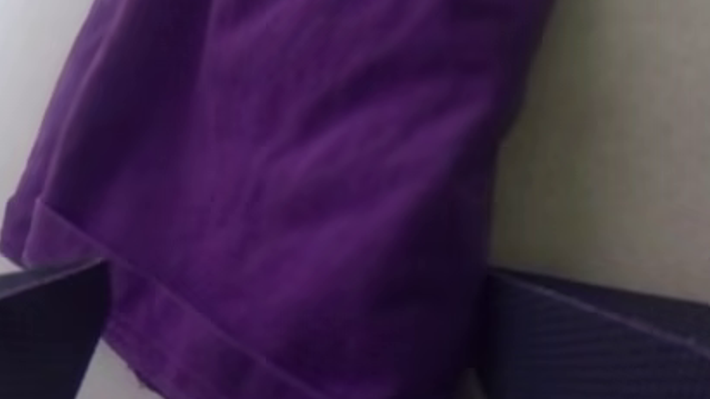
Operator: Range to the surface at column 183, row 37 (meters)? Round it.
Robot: I'd estimate 0.15 m.
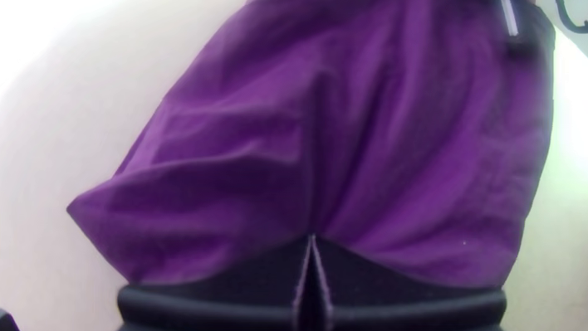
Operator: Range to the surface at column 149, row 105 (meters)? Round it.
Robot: I'd estimate 0.17 m.
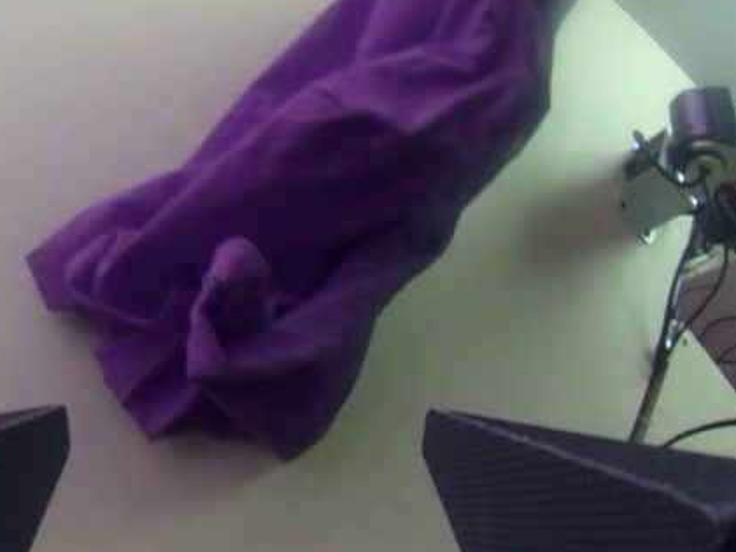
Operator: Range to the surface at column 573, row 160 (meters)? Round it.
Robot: I'd estimate 0.54 m.
